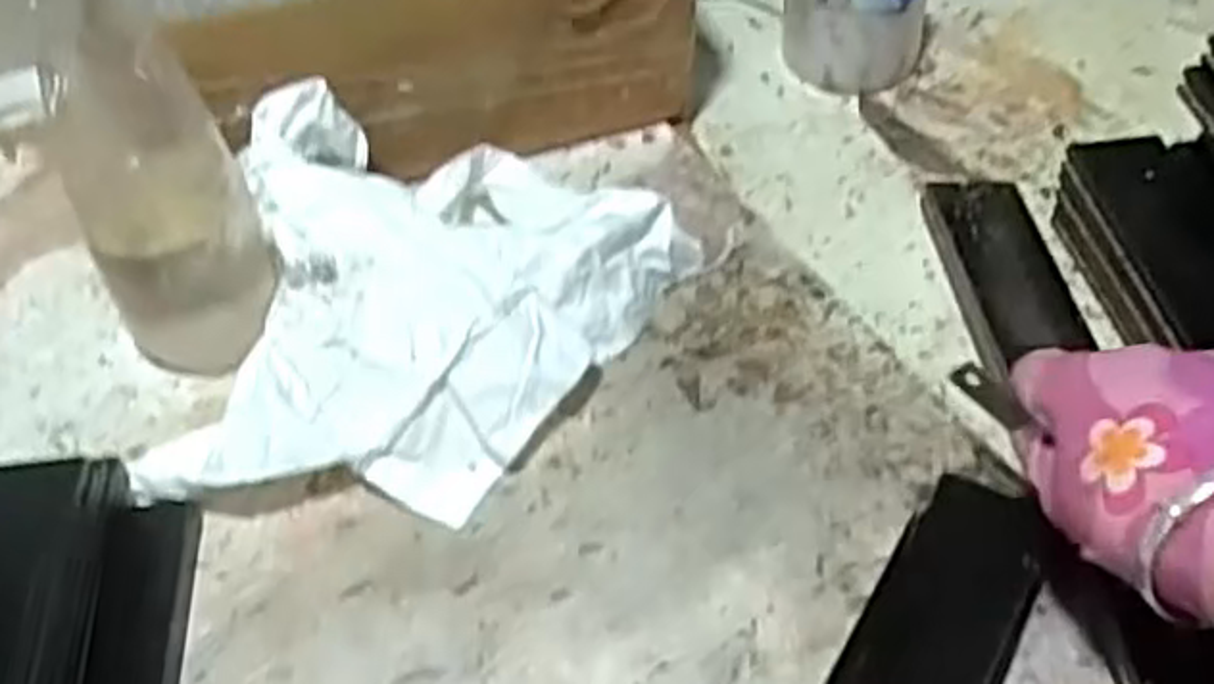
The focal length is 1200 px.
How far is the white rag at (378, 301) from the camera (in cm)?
56.4
